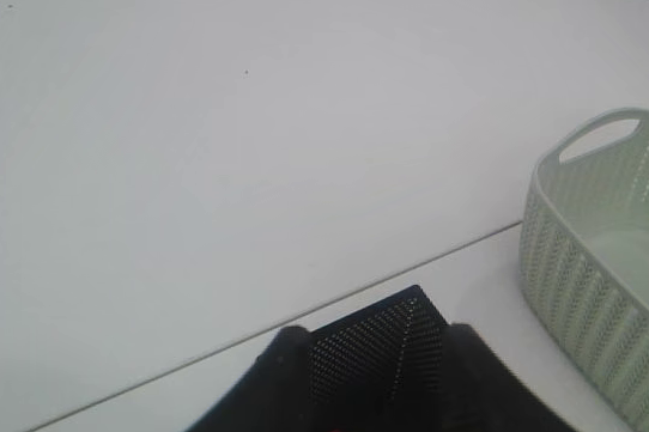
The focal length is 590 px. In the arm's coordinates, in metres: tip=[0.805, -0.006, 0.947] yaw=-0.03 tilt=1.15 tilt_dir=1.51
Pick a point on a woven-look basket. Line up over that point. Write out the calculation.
Woven-look basket: at (637, 220)
Where the gripper would land: below the image
Error right in the image: about 0.198 m
Error up in the image: about 0.224 m
Image right, in the arm's axes = (cos(yaw), sin(yaw)) = (cos(-0.03), sin(-0.03)) = (1.000, -0.030)
Image up, in the arm's axes = (-sin(yaw), cos(yaw)) = (0.030, 1.000)
Move = error right * image right + error up * image up = 0.198 * (1.000, -0.030) + 0.224 * (0.030, 1.000) = (0.205, 0.218) m
Goal = tip + move = (0.805, -0.006) + (0.205, 0.218) = (1.010, 0.212) m
Distance to move = sqrt(0.205^2 + 0.218^2) = 0.299 m
Lined up before the move (within 0.02 m)? 0.299 >= 0.02, so no
